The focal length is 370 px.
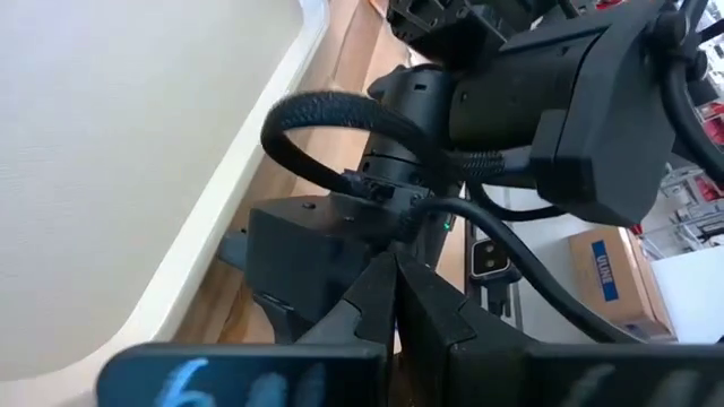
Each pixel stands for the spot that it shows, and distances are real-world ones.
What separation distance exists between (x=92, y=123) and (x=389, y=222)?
0.636 ft

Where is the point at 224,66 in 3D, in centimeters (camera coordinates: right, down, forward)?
(-11.5, -11.6, 30.0)

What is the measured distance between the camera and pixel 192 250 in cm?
21.1

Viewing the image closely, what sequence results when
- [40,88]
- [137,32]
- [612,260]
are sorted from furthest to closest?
1. [612,260]
2. [137,32]
3. [40,88]

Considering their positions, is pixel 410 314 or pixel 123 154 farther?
pixel 123 154

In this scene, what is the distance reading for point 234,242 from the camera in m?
0.215

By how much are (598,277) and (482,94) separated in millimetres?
3086

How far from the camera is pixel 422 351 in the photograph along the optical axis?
0.247 feet

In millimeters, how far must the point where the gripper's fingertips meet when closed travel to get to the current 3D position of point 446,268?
293

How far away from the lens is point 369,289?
0.255 ft

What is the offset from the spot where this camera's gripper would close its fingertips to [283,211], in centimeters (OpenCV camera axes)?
(-4.4, -1.7, 4.2)

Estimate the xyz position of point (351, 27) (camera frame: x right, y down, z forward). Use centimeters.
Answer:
(-1.7, -22.4, 45.6)

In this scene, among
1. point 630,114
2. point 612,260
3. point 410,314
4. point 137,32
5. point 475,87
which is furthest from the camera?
point 612,260

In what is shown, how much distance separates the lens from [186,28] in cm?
29.0

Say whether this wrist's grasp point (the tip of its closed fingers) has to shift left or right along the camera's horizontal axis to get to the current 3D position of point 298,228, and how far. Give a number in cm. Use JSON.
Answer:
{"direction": "left", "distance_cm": 3.5}

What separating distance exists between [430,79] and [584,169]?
8.4cm

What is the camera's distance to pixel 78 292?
181 mm

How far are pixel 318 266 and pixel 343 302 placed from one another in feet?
0.217

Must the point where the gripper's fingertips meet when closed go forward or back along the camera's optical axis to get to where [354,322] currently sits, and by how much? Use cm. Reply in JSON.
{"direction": "back", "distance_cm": 4.6}

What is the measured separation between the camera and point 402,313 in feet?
0.297

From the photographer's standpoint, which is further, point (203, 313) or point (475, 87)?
point (203, 313)

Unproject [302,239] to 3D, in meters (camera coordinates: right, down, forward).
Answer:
(-0.023, 0.012, 0.139)

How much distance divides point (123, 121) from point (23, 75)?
0.052m

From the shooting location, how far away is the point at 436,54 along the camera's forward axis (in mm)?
179

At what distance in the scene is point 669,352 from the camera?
0.116 feet

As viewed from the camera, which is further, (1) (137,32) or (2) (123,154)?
(1) (137,32)

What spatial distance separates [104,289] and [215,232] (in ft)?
0.203
